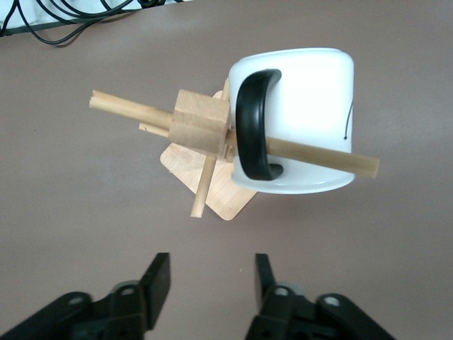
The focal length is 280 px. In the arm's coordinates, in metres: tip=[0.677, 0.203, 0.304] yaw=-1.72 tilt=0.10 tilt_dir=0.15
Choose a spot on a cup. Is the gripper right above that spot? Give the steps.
Cup: pixel (304, 106)
Where the gripper would land: (228, 211)
Offset right in the picture ~ 0.055 m
Offset up in the picture ~ 0.098 m
Picture right, in the arm's axes = (cos(yaw), sin(yaw)) = (cos(-1.72), sin(-1.72)) = (-0.149, -0.989)
Picture up, in the arm's axes = (-sin(yaw), cos(yaw)) = (0.989, -0.149)
Move = offset right * picture right + offset up * picture up = 0.055 * (-0.149, -0.989) + 0.098 * (0.989, -0.149) = (0.089, -0.069) m
New position = tip + move = (0.677, 0.203) + (0.089, -0.069) = (0.766, 0.134) m
Length of the move = sqrt(0.089**2 + (-0.069)**2) = 0.113 m
Lined up (within 0.02 m)? 0.113 >= 0.02, so no
